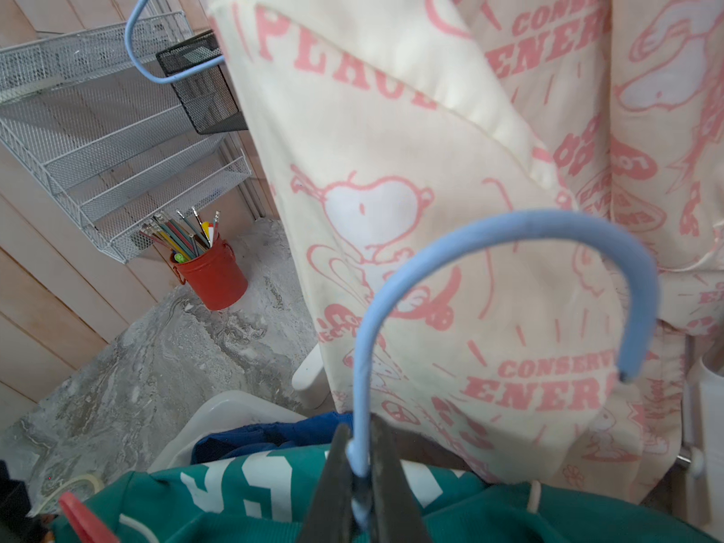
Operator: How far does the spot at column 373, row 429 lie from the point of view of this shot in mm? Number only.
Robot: 88
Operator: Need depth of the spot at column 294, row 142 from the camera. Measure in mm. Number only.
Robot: 77
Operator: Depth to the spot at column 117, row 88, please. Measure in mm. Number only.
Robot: 556
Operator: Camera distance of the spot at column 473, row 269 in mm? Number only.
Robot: 86
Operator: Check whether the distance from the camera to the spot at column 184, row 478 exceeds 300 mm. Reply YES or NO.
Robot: NO
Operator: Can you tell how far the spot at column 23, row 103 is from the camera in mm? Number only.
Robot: 462
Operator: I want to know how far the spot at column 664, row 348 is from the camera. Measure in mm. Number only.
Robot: 310
